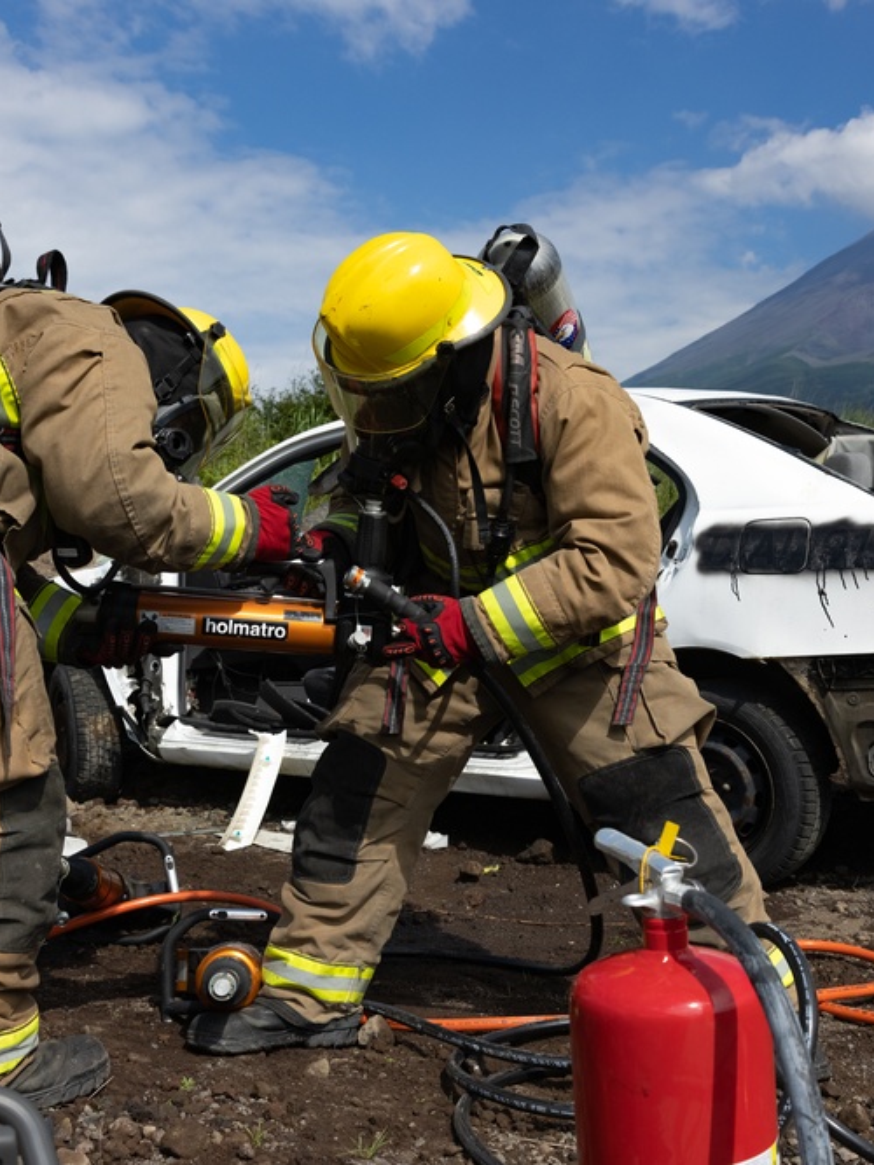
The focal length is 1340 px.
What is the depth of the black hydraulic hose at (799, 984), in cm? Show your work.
Edge pixels: (758, 922), (819, 1055)
Actual span ~ 23.3 cm
Span in the image = sqrt((819 - 758)**2 + (1055 - 922)**2) = 146 px
Distance from the camera = focal length * actual span / span in the image = 1340 * 23.3 / 146 = 213.8 cm
